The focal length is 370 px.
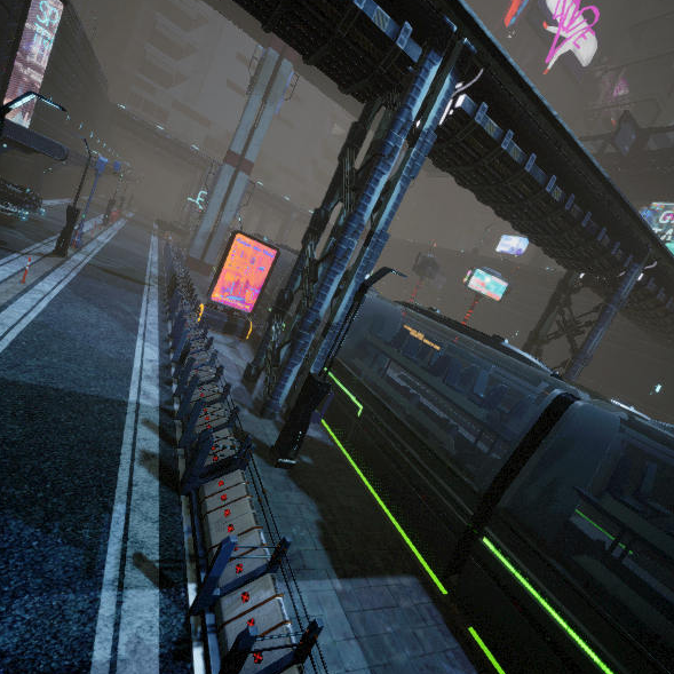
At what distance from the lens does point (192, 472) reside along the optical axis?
6.78 metres

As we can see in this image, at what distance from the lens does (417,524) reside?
28.5 ft

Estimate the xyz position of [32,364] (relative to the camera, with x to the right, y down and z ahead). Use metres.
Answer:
(-7.25, 0.66, 8.70)

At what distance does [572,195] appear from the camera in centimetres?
1336

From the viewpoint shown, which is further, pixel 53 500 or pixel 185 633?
pixel 53 500

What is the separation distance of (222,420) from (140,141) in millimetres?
68028

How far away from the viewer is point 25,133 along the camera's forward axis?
16302mm

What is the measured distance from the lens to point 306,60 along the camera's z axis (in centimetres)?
1075

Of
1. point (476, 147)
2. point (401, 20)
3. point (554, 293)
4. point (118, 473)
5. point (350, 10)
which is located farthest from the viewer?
point (554, 293)

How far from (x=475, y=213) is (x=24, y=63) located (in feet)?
218

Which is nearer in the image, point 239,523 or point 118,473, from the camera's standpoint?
point 239,523

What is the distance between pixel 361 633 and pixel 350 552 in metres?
1.69

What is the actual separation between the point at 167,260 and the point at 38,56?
12545 mm

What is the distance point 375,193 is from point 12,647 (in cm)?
1073

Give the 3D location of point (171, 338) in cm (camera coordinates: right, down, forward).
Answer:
(-646, 5, 1424)

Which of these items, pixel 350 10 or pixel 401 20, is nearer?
pixel 350 10

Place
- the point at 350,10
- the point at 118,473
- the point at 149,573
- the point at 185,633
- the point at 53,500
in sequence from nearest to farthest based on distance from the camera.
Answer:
the point at 185,633
the point at 149,573
the point at 53,500
the point at 118,473
the point at 350,10

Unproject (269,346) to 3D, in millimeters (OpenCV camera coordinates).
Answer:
(-2315, 320, 12541)

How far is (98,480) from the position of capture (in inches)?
252

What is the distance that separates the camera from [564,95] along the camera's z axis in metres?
57.3

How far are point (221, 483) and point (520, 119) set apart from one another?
12.9m

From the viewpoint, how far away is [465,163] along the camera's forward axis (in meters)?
12.5

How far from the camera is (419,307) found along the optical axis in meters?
12.3
